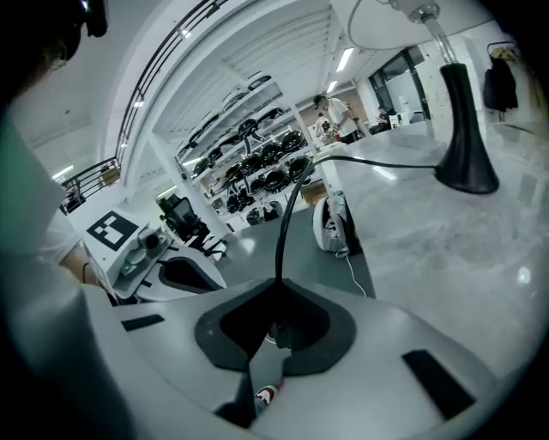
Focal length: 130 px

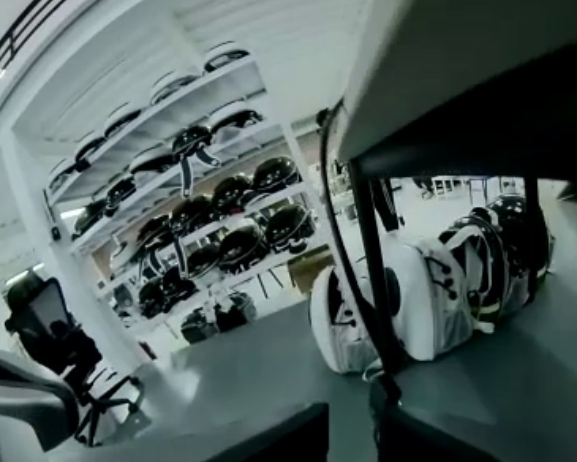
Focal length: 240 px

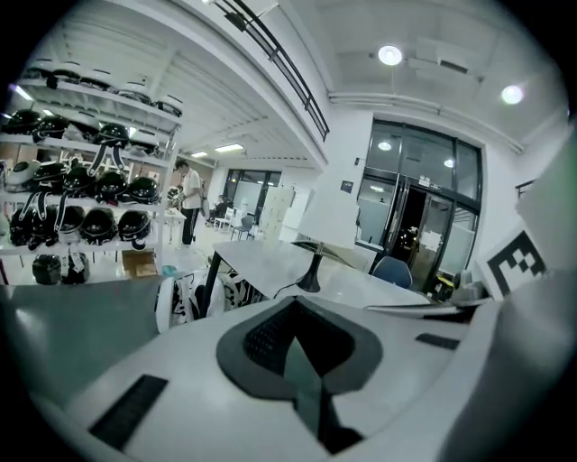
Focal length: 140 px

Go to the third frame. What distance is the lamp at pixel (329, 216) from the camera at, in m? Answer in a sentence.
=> The lamp at pixel (329, 216) appears at a camera distance of 0.40m.
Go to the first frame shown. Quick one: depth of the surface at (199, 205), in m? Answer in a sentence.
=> The distance from the camera to the surface at (199, 205) is 2.09m.
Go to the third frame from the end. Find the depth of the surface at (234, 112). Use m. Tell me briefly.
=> The camera is separated from the surface at (234, 112) by 1.32m.
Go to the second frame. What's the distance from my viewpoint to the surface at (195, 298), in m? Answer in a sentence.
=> The z-distance from the camera to the surface at (195, 298) is 1.75m.
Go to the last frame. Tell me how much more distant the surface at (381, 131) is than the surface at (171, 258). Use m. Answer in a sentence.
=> The distance from the camera to the surface at (381, 131) exceeds that to the surface at (171, 258) by 1.41m.
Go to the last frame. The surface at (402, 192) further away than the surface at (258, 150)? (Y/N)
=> N
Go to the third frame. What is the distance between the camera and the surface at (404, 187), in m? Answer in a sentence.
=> Along the camera's viewing axis, the surface at (404, 187) is 2.74m out.
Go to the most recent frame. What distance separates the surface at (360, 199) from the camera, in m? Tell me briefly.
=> The surface at (360, 199) sits 3.36m from the camera.
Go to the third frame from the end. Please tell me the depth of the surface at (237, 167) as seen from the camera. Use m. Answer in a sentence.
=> The distance between the lens and the surface at (237, 167) is 1.93m.
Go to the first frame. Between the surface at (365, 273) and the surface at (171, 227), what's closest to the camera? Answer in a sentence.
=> When the surface at (365, 273) and the surface at (171, 227) are compared by distance to the camera, the closer is the surface at (365, 273).
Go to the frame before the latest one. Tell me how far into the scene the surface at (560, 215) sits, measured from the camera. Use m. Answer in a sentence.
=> Relative to the camera, the surface at (560, 215) sits at a depth of 1.07m.
